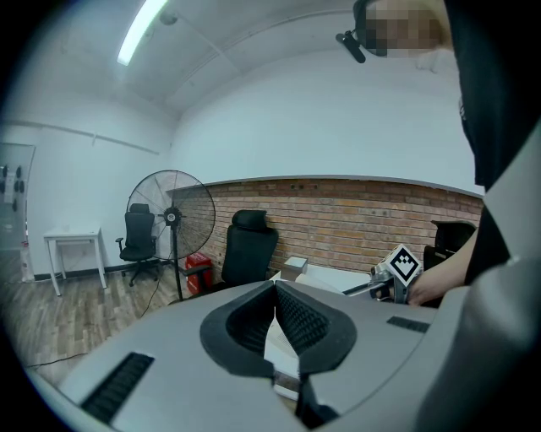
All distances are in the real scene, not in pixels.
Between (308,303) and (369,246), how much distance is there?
3.264 feet

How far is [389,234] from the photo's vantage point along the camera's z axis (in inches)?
28.48

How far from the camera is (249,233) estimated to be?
42.45 inches

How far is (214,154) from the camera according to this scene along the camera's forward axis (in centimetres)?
128.5

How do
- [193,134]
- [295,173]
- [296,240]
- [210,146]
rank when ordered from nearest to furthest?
1. [295,173]
2. [296,240]
3. [210,146]
4. [193,134]

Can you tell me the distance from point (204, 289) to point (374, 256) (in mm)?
1355

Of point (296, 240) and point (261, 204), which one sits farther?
point (261, 204)

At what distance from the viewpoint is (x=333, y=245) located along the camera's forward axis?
2.946ft

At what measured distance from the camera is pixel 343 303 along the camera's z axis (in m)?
0.068

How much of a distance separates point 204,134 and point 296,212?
1.551 m

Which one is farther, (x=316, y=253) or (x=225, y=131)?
(x=225, y=131)

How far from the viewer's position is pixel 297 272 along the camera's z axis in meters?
0.670

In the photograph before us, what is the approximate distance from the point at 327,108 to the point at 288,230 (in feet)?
3.439

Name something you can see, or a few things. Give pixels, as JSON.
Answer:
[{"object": "standing fan", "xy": [172, 220]}]

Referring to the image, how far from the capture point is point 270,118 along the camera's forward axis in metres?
0.989

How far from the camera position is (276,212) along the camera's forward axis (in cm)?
110.0

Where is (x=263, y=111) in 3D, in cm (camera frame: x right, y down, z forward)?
(-9.7, -101.4, 102.0)

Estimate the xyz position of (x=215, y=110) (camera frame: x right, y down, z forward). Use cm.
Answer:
(-77.0, -144.1, 133.2)
